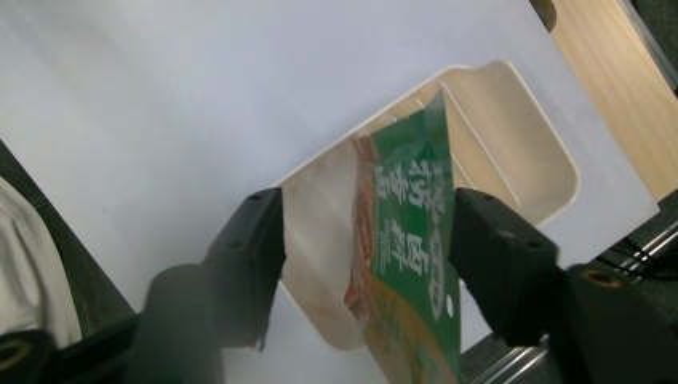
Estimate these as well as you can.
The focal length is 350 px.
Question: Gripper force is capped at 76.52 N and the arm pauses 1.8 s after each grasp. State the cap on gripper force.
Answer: 76.52 N

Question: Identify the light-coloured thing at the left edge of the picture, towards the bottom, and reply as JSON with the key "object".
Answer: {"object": "pale fabric"}

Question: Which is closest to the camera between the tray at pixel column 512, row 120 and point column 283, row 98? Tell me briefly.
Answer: The tray at pixel column 512, row 120 is nearer.

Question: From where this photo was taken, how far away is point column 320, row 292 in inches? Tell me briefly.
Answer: About 13.4 in from the camera.

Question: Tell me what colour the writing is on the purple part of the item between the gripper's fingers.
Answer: That part is green, not purple; the writing is white

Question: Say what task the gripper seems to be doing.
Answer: Handling a packet over a tray

